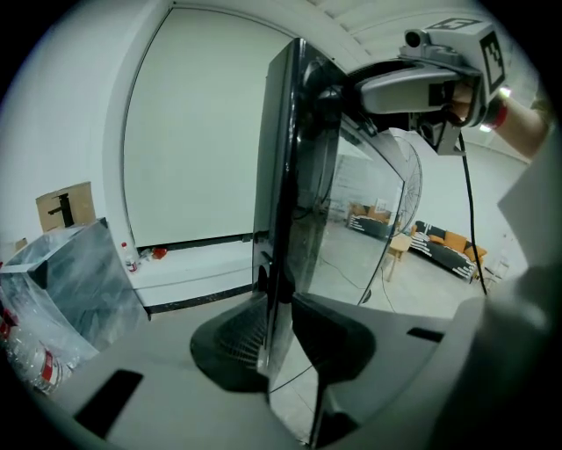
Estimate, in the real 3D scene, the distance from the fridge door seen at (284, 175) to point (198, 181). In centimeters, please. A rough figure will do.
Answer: I'd say 98 centimeters.
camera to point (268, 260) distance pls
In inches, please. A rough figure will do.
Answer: 4 inches, roughly.
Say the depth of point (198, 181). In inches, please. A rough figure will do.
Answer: Maybe 32 inches.
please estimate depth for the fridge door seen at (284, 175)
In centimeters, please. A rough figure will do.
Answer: About 8 centimeters.
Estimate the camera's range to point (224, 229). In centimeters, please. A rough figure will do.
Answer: I'd say 104 centimeters.
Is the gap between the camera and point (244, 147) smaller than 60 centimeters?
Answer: No
